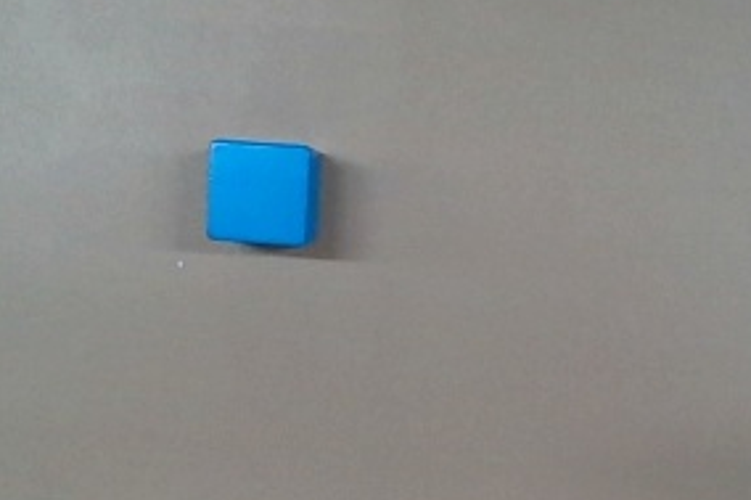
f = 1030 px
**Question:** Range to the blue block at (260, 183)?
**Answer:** Approx. 19.9 inches

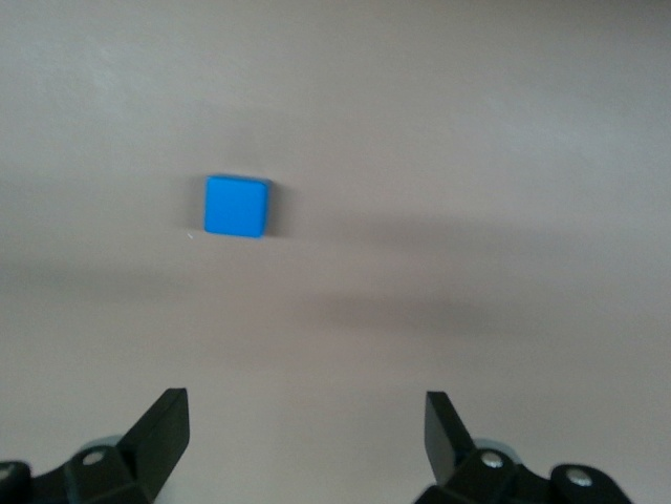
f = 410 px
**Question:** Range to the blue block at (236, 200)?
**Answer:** Approx. 13.7 inches

